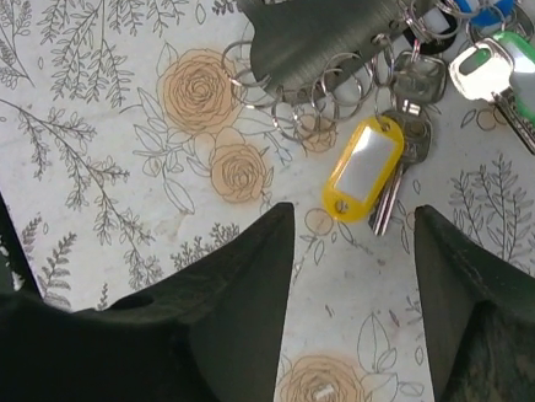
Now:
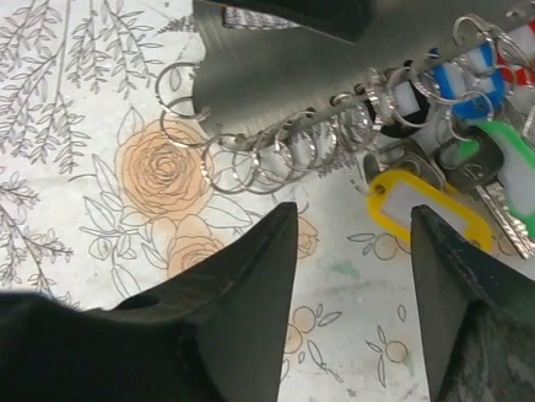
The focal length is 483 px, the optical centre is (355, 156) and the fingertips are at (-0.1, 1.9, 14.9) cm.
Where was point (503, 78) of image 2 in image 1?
out of view
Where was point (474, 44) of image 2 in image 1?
out of view
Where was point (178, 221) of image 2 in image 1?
[216, 134]
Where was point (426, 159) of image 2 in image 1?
[450, 70]
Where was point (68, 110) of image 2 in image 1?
[112, 53]
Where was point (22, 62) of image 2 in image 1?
[70, 18]
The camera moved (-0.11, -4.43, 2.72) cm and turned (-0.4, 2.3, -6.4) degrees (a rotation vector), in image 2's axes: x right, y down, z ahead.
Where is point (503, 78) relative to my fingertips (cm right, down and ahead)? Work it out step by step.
Match in image 1: out of view, so can't triangulate
Depth by eye ≈ 17.5 cm
Right of the camera = (x − centre x) × depth / focal length = (503 − 355) × 17.5 / 483 = 5.4 cm
Down from the camera = (y − centre y) × depth / focal length = (78 − 156) × 17.5 / 483 = -2.8 cm
Offset = (right, down, depth) − fingertips = (5.4, -2.8, 17.5) − (-0.1, 1.9, 14.9) = (5.5, -4.7, 2.6) cm
Would closing now pinch that exact spot? no
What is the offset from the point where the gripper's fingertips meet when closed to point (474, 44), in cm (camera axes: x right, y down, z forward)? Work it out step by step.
Match in image 1: out of view, so can't triangulate
Depth by eye ≈ 17.7 cm
Right of the camera = (x − centre x) × depth / focal length = (474 − 355) × 17.7 / 483 = 4.4 cm
Down from the camera = (y − centre y) × depth / focal length = (44 − 156) × 17.7 / 483 = -4.1 cm
Offset = (right, down, depth) − fingertips = (4.4, -4.1, 17.7) − (-0.1, 1.9, 14.9) = (4.5, -6.0, 2.8) cm
Would closing now pinch that exact spot? no
